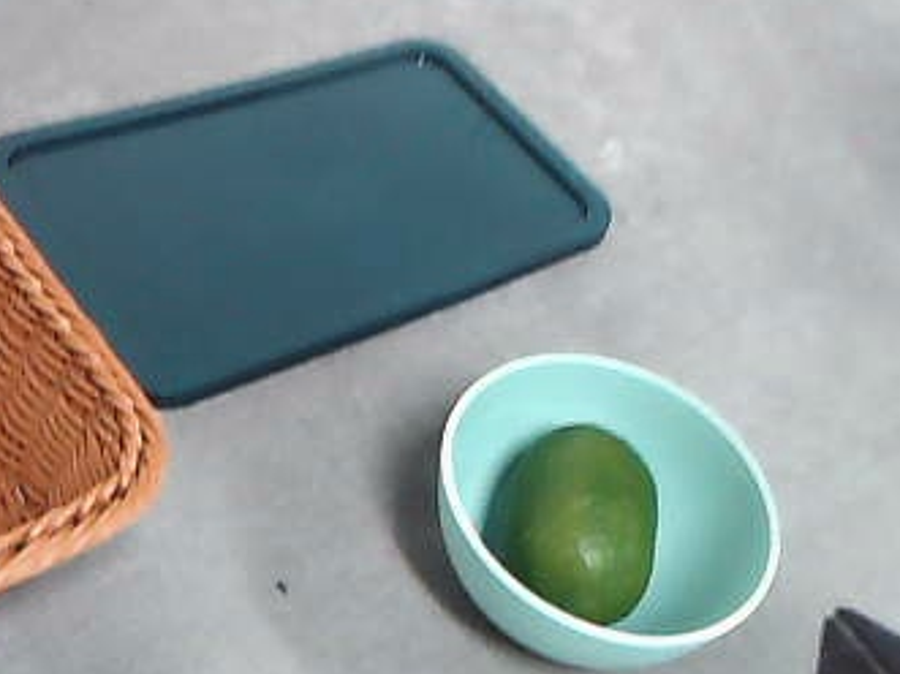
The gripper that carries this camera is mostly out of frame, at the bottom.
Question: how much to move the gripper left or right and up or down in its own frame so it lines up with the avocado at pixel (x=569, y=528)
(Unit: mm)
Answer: right by 65 mm and down by 132 mm

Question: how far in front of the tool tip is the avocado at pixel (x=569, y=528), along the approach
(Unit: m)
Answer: 0.268 m

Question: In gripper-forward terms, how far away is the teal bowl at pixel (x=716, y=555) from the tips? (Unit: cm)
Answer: 28.3 cm

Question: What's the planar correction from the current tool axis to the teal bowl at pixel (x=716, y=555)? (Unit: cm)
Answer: right by 12.0 cm and down by 15.1 cm

